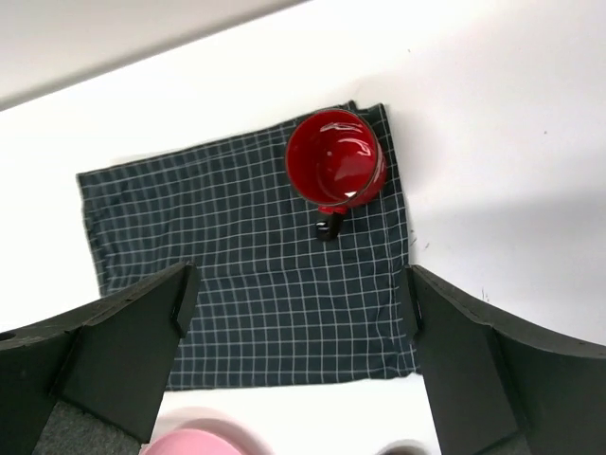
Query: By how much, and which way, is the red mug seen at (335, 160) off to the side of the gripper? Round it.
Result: right: 3 centimetres
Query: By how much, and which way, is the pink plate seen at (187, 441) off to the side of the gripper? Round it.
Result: left: 15 centimetres
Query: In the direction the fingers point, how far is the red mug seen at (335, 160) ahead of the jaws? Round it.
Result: approx. 23 centimetres
